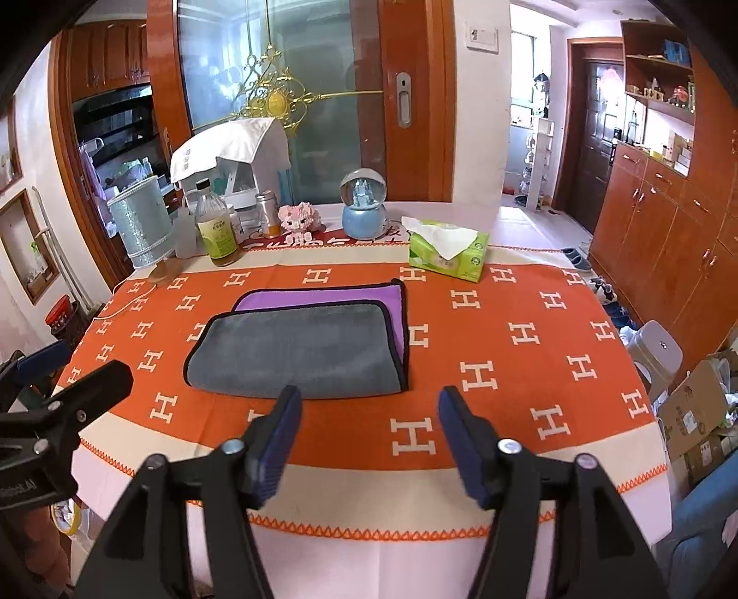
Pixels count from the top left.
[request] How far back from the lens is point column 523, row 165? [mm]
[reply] 2579 mm.
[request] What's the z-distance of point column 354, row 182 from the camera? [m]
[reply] 0.543 m.
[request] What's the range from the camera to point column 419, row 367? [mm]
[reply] 356 mm.
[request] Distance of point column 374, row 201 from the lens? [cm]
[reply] 55.9 cm.
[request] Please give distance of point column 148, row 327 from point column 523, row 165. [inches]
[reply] 140.5 in.
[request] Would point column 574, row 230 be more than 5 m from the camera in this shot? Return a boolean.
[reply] False
